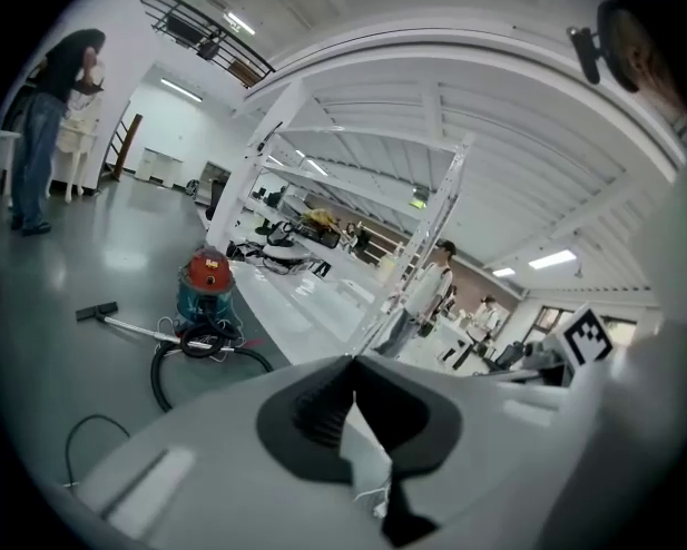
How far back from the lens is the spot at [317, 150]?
The spot at [317, 150] sits about 165.9 centimetres away.

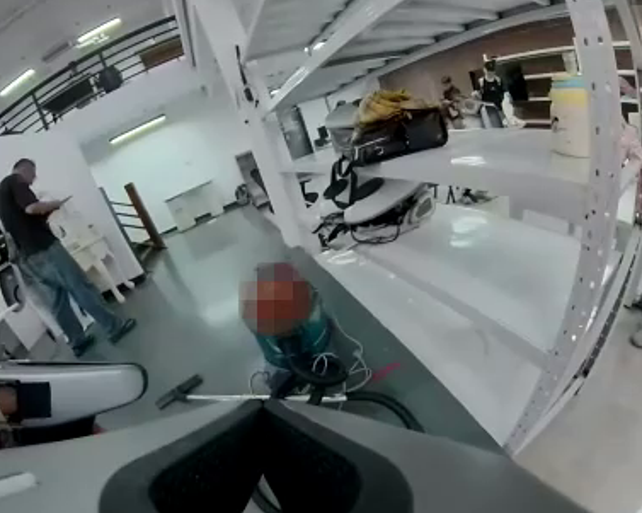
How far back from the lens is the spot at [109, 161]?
The spot at [109, 161] sits about 388.9 centimetres away.

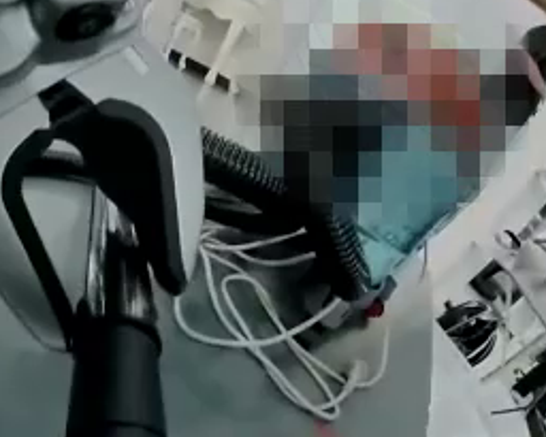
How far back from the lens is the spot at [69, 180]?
The spot at [69, 180] sits about 44.9 centimetres away.

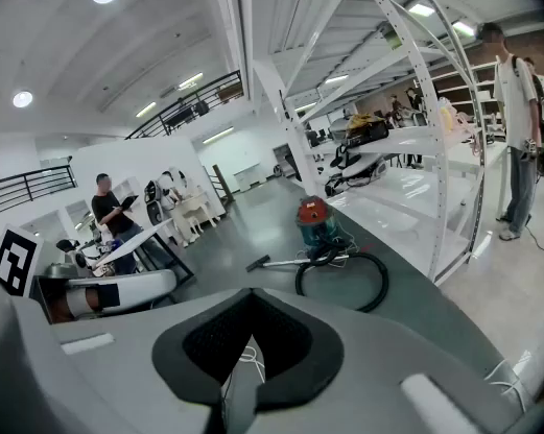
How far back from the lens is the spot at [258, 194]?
The spot at [258, 194] sits about 448.1 centimetres away.

